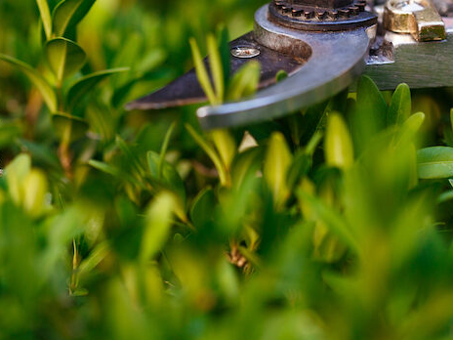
Operator: Please tell me the depth of the pruning shears @ (432, 24) as seen from the camera.
Robot: around 0.306 m
Operator: Report the depth value at the spot at (235, 0).
Robot: around 0.407 m
Operator: i need the depth for the spot at (11, 12)
Robot: around 0.356 m
Operator: What is the distance between the camera and the brass nut on shears @ (414, 18)?
Robot: around 0.310 m
